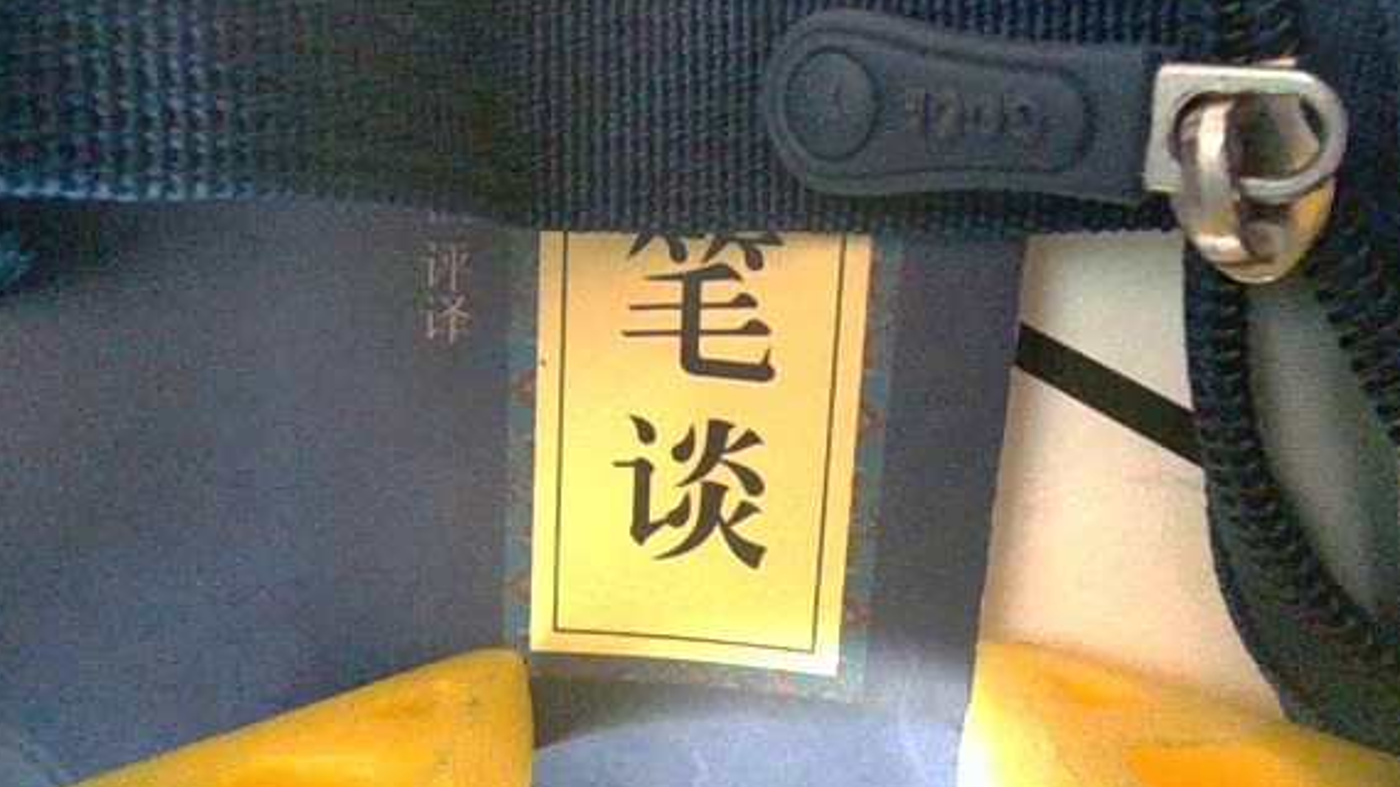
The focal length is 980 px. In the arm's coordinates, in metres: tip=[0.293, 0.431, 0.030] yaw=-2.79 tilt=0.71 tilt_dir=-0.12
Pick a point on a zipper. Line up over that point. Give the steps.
Zipper: at (1246, 453)
Where the gripper would land: (749, 698)
Gap right in the image ≈ 0.040 m
Gap up in the image ≈ 0.028 m
Image right, in the arm's axes = (cos(yaw), sin(yaw)) = (cos(-2.79), sin(-2.79)) = (-0.939, -0.344)
Image up, in the arm's axes = (-sin(yaw), cos(yaw)) = (0.344, -0.939)
Move = gap right × image right + gap up × image up = 0.040 × (-0.939, -0.344) + 0.028 × (0.344, -0.939) = (-0.028, -0.040) m
Goal = tip + move = (0.293, 0.431) + (-0.028, -0.040) = (0.265, 0.391) m
Length of the move = √((-0.028)² + (-0.040)²) = 0.049 m
Lined up before moving (within 0.02 m)? 0.049 ≥ 0.02, so no
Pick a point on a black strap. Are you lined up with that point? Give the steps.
Black strap: at (436, 62)
Where the gripper would land: (749, 698)
Gap right in the image ≈ -0.012 m
Gap up in the image ≈ 0.059 m
Image right, in the arm's axes = (cos(yaw), sin(yaw)) = (cos(-2.79), sin(-2.79)) = (-0.939, -0.344)
Image up, in the arm's axes = (-sin(yaw), cos(yaw)) = (0.344, -0.939)
Move = gap right × image right + gap up × image up = -0.012 × (-0.939, -0.344) + 0.059 × (0.344, -0.939) = (0.032, -0.051) m
Goal = tip + move = (0.293, 0.431) + (0.032, -0.051) = (0.325, 0.380) m
Length of the move = √(0.032² + (-0.051)²) = 0.060 m
Lined up (within 0.02 m)? 0.060 ≥ 0.02, so no
